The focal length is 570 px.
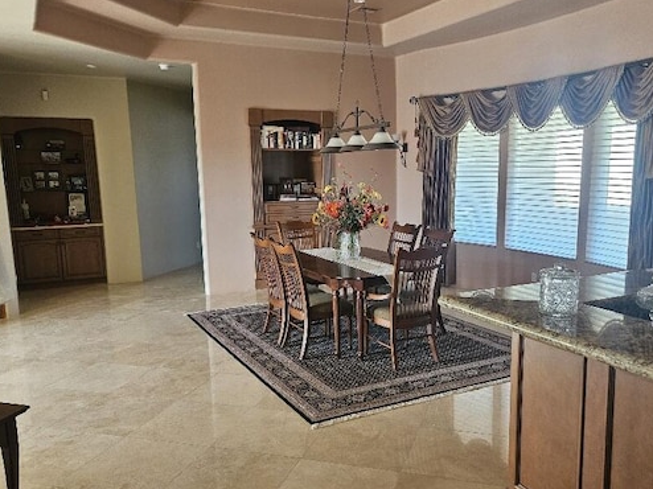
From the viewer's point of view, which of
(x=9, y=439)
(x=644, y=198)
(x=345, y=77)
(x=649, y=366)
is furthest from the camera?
(x=345, y=77)

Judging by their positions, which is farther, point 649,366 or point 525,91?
point 525,91

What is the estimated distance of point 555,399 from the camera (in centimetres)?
224

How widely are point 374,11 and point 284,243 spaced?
3254mm

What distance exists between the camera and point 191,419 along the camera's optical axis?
3.65 metres

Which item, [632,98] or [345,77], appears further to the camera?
[345,77]

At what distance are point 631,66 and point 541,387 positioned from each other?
3659 mm

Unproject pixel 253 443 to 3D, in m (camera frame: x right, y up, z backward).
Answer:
(-0.43, -1.16, -3.30)

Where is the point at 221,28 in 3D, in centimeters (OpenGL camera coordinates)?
(-112, 232, -620)

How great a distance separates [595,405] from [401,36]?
557 centimetres

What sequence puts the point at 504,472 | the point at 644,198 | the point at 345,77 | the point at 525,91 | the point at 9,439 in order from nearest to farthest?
the point at 9,439
the point at 504,472
the point at 644,198
the point at 525,91
the point at 345,77

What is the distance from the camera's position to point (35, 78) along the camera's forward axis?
25.1ft

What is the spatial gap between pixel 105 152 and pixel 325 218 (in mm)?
4315

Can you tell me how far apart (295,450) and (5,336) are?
386cm

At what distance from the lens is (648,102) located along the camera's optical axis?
15.1 ft

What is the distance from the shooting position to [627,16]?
4837mm

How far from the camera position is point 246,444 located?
3.29m

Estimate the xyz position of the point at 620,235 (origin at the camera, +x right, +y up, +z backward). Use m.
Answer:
(2.74, 0.08, -5.18)

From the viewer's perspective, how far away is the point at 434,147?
716cm

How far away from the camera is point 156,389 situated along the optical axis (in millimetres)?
4167

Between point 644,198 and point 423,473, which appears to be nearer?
point 423,473

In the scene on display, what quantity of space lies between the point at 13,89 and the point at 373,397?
6.52 m

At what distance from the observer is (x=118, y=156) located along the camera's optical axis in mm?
8123
